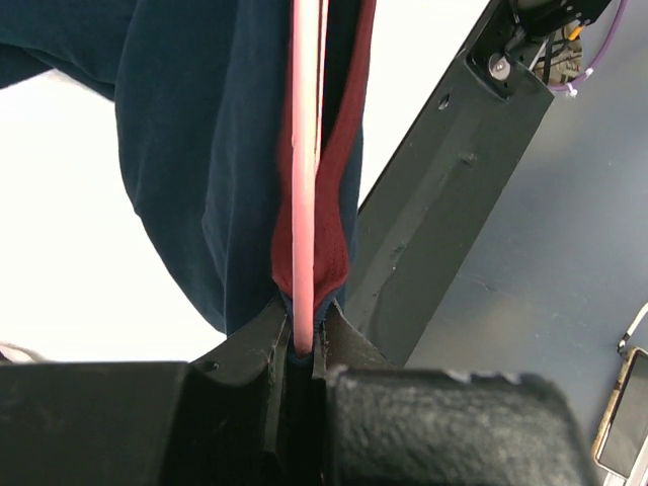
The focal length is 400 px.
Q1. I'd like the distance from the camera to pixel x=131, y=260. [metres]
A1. 0.326 metres

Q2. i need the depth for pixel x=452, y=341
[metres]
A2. 0.437 metres

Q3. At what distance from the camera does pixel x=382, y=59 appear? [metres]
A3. 0.397 metres

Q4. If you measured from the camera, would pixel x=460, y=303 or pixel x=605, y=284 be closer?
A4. pixel x=460, y=303

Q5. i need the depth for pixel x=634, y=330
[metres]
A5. 0.538 metres

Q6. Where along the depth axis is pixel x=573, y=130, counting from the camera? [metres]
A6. 0.490 metres

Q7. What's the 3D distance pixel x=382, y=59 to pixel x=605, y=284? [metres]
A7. 0.412 metres

